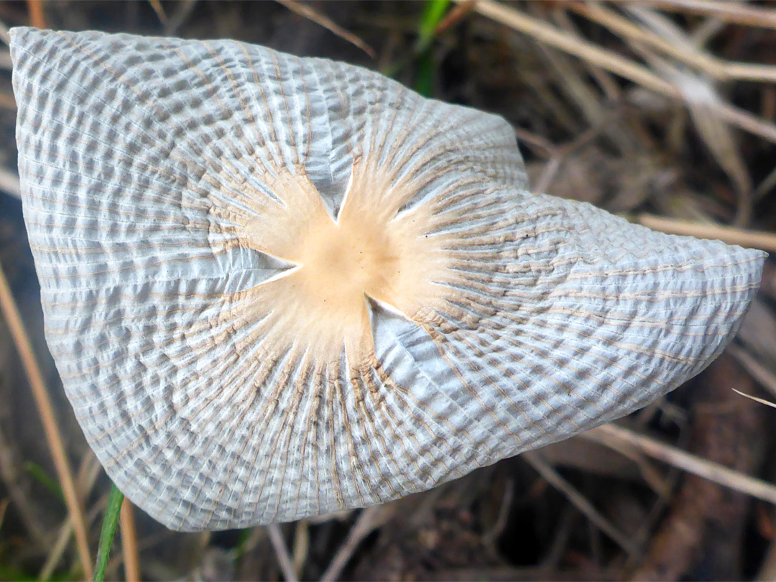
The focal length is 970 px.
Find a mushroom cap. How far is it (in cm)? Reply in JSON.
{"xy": [326, 278], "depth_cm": 3.8}
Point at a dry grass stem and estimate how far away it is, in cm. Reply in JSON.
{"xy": [579, 501], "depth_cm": 5.4}
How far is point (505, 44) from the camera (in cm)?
6.1
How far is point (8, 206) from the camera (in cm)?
5.7
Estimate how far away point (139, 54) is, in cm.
3.8
